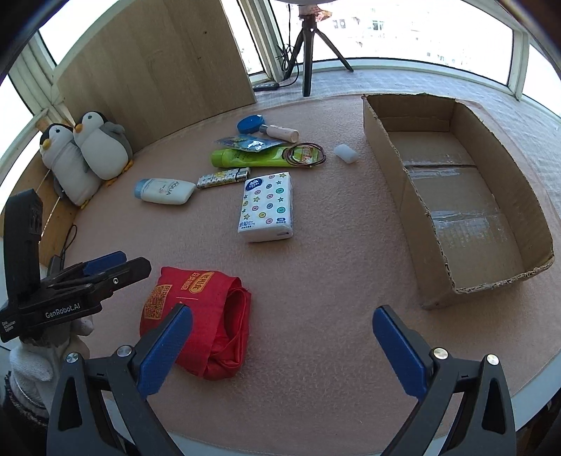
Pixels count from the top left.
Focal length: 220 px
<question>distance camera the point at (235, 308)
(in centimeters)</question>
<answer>18.6</answer>
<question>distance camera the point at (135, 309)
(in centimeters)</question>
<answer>23.8</answer>
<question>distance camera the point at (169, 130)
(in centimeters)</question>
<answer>45.0</answer>
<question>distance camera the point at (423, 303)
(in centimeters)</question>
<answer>16.0</answer>
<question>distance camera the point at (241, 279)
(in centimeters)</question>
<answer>22.0</answer>
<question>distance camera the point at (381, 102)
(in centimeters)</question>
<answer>22.5</answer>
